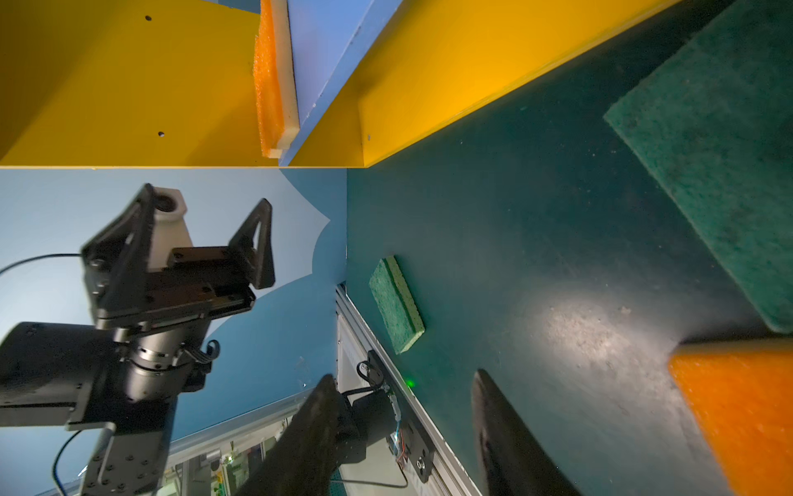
TCP delta to the orange sponge @ 274,75 ... left by 11 cm, up by 9 cm, forward by 22 cm
the green sponge @ 386,283 approach depth from fingertips ... 27 cm
left or right from the fingertips to the green sponge @ 386,283 ... left
